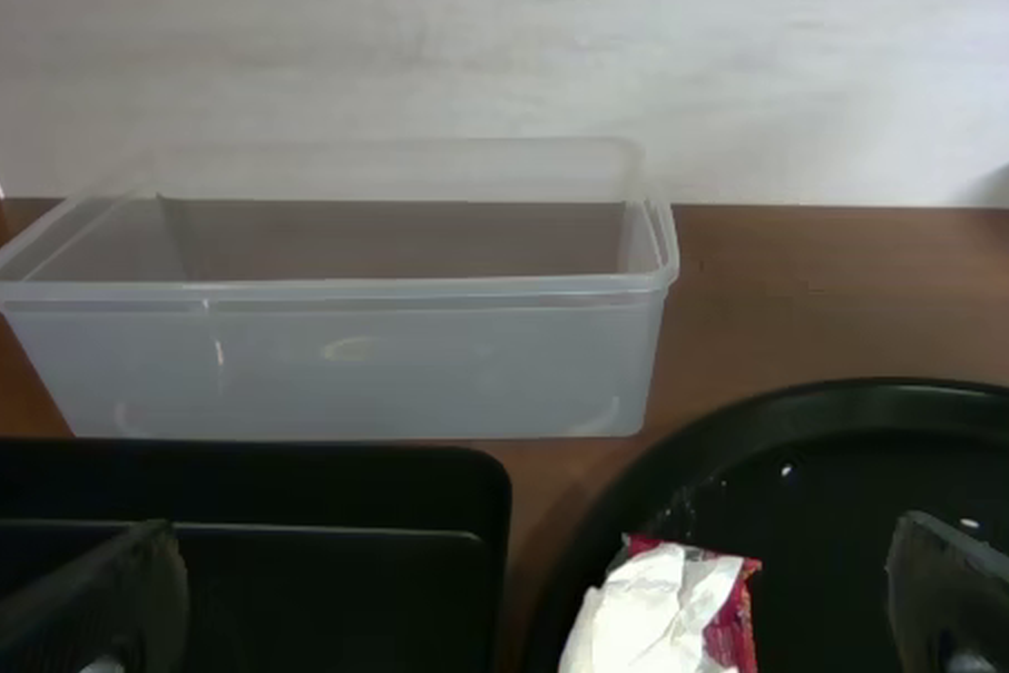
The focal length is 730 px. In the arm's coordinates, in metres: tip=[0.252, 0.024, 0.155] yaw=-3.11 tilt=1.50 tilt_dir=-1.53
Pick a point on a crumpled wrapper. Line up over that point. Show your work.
Crumpled wrapper: pixel (673, 622)
Spot straight below the gripper: below the image
Error right in the image ≈ 0.041 m
Error up in the image ≈ 0.081 m
Image right, in the arm's axes = (cos(yaw), sin(yaw)) = (cos(-3.11), sin(-3.11)) = (-1.000, -0.032)
Image up, in the arm's axes = (-sin(yaw), cos(yaw)) = (0.032, -1.000)
Move = error right · image right + error up · image up = 0.041 · (-1.000, -0.032) + 0.081 · (0.032, -1.000) = (-0.038, -0.082) m
Target = tip + move = (0.252, 0.024) + (-0.038, -0.082) = (0.214, -0.058) m
Length of the move = √((-0.038)² + (-0.082)²) = 0.090 m
Already lined up (within 0.02 m)? 0.090 ≥ 0.02, so no
